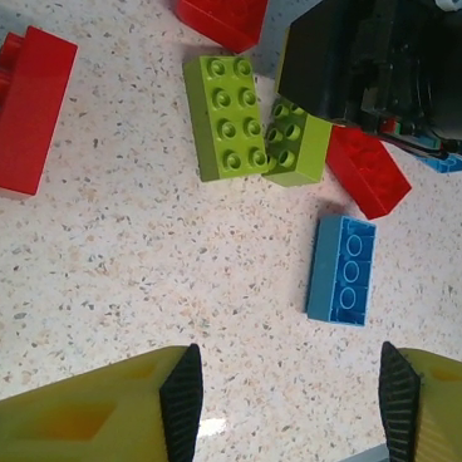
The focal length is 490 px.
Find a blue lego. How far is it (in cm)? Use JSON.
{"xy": [342, 268], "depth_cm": 29.6}
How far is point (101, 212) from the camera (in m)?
0.228
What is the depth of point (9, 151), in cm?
17.9
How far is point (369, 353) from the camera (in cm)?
33.4
